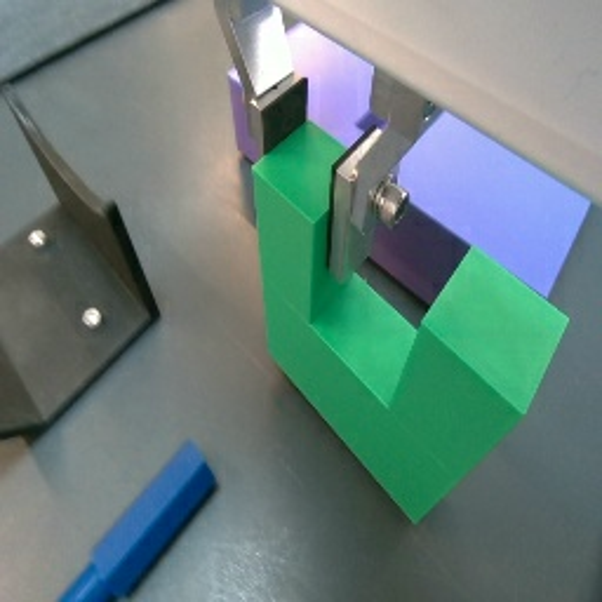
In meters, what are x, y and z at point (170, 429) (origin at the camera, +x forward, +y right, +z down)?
(0.204, -0.069, 0.054)

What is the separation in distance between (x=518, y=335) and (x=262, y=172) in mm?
92

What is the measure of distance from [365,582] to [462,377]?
4.19 inches

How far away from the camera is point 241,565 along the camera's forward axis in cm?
17.4

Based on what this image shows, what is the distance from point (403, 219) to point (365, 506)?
121 mm

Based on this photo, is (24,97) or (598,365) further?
(24,97)

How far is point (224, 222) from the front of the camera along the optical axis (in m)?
0.276

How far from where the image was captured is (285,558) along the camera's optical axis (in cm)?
17.5

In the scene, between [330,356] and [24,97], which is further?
[24,97]

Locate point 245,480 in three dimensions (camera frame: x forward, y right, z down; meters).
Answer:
(0.192, -0.025, 0.071)

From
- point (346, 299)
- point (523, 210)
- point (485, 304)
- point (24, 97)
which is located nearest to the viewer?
point (485, 304)

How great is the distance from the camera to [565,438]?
199 mm

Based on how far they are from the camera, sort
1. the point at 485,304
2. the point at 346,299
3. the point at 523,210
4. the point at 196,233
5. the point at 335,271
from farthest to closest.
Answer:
the point at 196,233 → the point at 523,210 → the point at 346,299 → the point at 335,271 → the point at 485,304

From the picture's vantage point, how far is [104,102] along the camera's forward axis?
1.149ft

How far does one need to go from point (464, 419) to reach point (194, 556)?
136 millimetres

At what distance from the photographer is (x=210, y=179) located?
29.7 centimetres

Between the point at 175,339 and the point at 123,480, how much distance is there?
0.220ft

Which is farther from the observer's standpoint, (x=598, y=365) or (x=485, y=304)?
(x=598, y=365)

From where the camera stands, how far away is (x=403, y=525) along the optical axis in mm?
181

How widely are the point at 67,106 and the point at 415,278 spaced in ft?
1.116

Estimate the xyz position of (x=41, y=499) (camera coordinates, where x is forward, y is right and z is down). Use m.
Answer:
(0.188, -0.131, 0.077)

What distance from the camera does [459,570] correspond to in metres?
0.172

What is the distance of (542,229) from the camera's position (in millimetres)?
194
